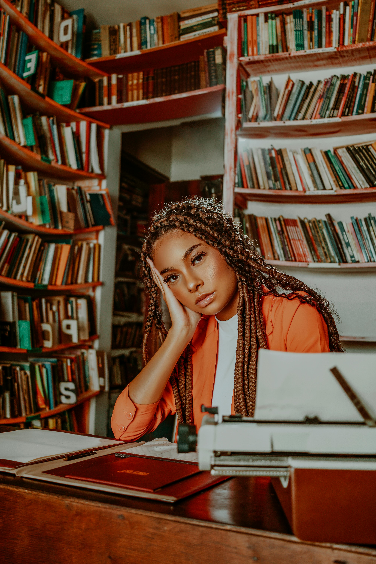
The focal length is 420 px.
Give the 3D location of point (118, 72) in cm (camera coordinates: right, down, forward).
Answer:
(-51, -154, 305)

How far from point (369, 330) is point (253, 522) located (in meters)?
2.16

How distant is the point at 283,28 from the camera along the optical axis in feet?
7.86

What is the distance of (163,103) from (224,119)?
1.28 meters

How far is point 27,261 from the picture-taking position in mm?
2367

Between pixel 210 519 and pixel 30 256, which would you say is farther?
pixel 30 256

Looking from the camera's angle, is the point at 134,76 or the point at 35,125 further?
the point at 134,76

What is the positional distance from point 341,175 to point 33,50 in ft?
6.45

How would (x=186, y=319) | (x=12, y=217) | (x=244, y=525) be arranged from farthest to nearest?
1. (x=12, y=217)
2. (x=186, y=319)
3. (x=244, y=525)

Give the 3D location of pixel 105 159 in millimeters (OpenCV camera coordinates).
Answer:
(-598, -882, 2998)

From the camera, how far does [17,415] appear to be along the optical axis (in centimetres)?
213

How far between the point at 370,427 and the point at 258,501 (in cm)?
24

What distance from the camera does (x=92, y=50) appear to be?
295 cm

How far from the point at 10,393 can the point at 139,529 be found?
174 cm

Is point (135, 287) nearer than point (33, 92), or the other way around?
point (33, 92)

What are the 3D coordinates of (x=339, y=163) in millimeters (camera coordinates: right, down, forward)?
(853, -668, 2336)

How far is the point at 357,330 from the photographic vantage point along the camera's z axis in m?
2.51

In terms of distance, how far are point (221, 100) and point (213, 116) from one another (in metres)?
0.27

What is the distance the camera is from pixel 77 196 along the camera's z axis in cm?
272

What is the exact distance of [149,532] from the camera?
0.58 metres

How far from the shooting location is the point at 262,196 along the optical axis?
254 centimetres

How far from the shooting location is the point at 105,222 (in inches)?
112

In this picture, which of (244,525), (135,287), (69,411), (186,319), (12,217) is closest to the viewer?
(244,525)
